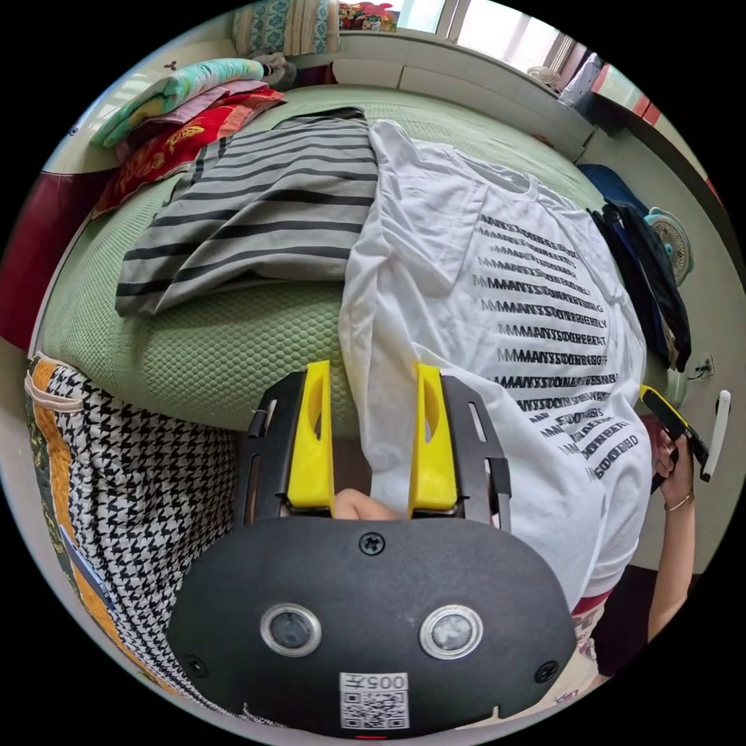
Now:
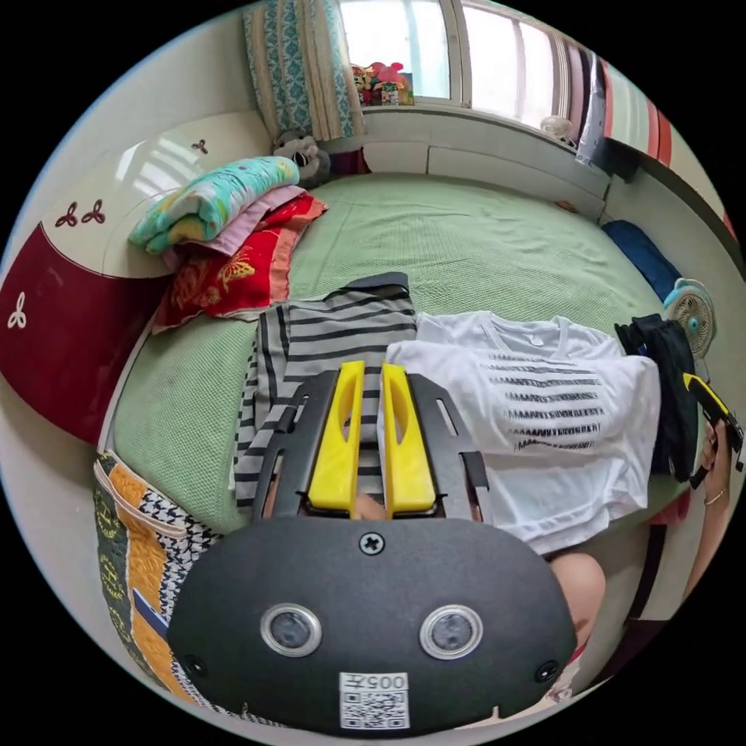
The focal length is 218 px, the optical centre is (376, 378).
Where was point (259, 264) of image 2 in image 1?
[210, 125]
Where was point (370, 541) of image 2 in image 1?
on the gripper
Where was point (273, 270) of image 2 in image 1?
[223, 130]
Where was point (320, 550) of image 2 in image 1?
on the gripper
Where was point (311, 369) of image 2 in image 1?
[245, 158]
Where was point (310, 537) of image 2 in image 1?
on the gripper
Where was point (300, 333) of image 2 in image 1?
[241, 143]
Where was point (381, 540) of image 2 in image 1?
on the gripper
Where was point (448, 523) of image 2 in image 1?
on the gripper
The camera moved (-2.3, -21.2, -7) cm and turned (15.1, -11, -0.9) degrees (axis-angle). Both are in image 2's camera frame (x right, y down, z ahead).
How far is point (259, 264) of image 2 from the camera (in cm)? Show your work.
In image 1: (210, 125)
Lens distortion: too large to triangulate
Depth by eye ≈ 44.5 cm
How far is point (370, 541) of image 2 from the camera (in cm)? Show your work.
In image 1: it moves with the camera, so can't triangulate
Depth by eye ≈ 4.9 cm
